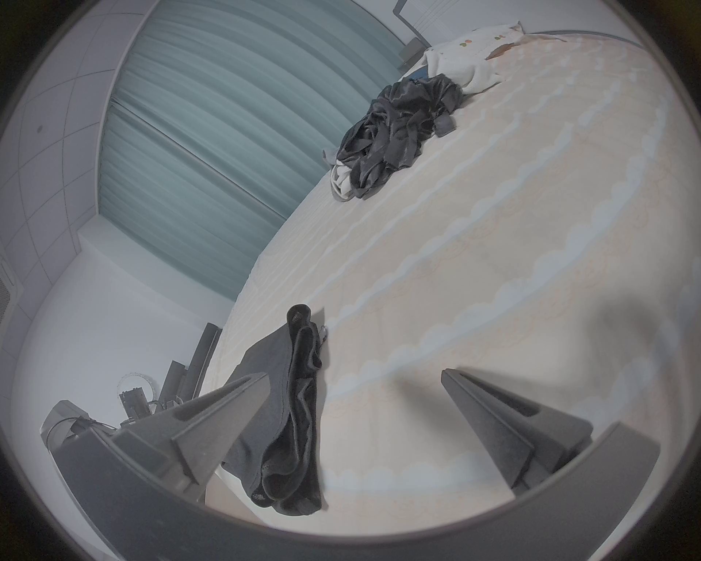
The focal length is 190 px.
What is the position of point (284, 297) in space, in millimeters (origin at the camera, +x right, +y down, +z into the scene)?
(-141, 37, 398)

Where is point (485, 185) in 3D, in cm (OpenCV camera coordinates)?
(12.4, -8.7, 13.9)

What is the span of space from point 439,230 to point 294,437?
0.24 meters

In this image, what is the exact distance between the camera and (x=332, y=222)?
0.41 m

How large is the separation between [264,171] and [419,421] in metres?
1.79

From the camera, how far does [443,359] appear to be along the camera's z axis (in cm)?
10.4

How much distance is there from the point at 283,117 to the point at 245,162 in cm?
48.8

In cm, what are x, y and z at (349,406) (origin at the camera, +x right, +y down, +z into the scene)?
(0.0, 10.1, 13.5)

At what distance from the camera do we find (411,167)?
0.876 feet

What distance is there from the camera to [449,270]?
13.4cm

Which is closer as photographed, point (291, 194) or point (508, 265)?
point (508, 265)

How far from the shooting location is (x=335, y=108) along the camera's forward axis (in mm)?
1070

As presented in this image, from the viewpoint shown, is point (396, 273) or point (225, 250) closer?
point (396, 273)

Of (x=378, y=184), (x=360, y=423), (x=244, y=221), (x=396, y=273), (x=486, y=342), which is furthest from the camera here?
(x=244, y=221)

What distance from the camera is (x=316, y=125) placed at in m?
1.16

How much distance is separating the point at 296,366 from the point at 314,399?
0.141ft

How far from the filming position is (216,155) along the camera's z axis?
3.971 feet

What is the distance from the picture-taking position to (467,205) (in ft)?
0.48

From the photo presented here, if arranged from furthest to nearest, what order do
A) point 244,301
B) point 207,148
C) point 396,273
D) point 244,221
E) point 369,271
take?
1. point 244,221
2. point 207,148
3. point 244,301
4. point 369,271
5. point 396,273

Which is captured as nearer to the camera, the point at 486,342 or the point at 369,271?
the point at 486,342

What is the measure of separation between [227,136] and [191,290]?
2002 mm

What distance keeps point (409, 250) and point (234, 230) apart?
81.49 inches

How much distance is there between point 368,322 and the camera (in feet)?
0.56
